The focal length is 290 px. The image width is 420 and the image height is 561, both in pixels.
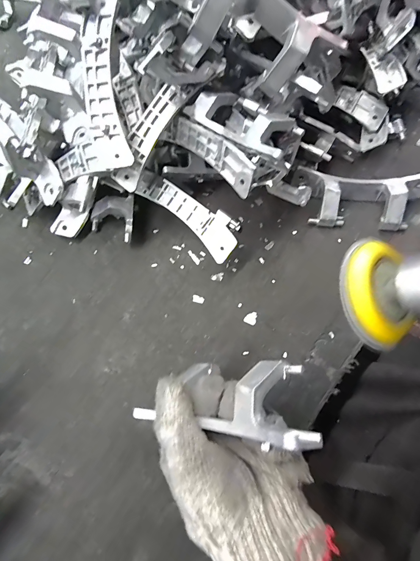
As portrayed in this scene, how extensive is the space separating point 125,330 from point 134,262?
7.9 cm

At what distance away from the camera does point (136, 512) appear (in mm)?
251

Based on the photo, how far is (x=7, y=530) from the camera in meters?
0.25

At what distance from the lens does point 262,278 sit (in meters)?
0.32

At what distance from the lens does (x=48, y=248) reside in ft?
1.12

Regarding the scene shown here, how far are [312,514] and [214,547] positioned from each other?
0.211ft

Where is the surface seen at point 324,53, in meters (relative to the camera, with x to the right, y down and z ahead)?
(0.102, -0.202, 0.260)

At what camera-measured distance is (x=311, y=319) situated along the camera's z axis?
0.31 meters

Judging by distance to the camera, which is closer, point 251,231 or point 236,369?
point 236,369

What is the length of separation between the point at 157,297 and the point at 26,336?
14.4cm

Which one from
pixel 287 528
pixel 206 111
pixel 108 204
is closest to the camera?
pixel 287 528

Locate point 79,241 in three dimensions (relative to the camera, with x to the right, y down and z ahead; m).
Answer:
(-0.154, -0.046, 0.344)

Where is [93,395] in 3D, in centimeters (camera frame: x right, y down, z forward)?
(-11.4, 11.2, 28.4)

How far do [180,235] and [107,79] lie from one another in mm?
161

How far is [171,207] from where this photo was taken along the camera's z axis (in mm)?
318

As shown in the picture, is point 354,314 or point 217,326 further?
point 217,326

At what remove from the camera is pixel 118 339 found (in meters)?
0.30

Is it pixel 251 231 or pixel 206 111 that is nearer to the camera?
pixel 206 111

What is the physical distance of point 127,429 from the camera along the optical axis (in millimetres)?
271

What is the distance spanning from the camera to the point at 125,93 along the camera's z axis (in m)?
0.33

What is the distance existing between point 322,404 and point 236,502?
14.9 cm

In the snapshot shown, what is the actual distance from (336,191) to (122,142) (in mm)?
230

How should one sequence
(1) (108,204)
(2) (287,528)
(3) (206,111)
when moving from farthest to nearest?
(1) (108,204) > (3) (206,111) > (2) (287,528)
